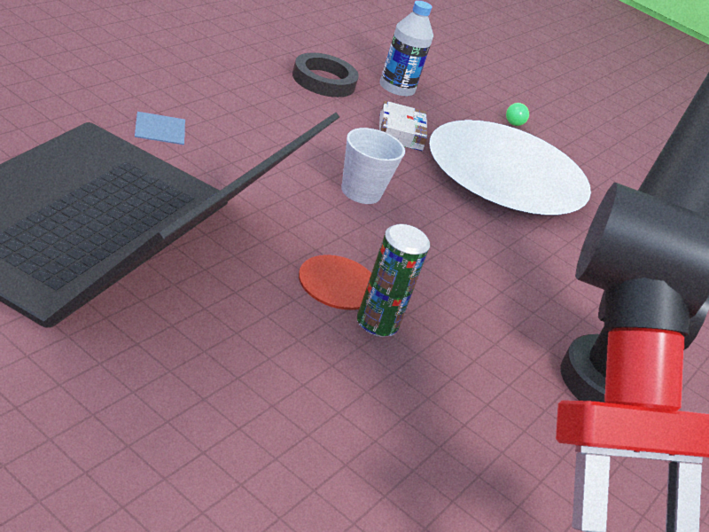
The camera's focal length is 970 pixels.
A straight line from the coaster at x=334, y=281 to the ball at x=518, y=114 would be 2.1 feet long.
A straight line from the plate at x=510, y=167 to point x=543, y=204 would be 0.4 feet long.
A straight line from the can at x=393, y=279 to point x=570, y=317 would be 1.0 feet long.
A straight line from point x=517, y=183 to point x=666, y=65 would be 2.7 feet long.
A straight line from point x=196, y=528 to point x=66, y=226 would be 1.4 feet long.
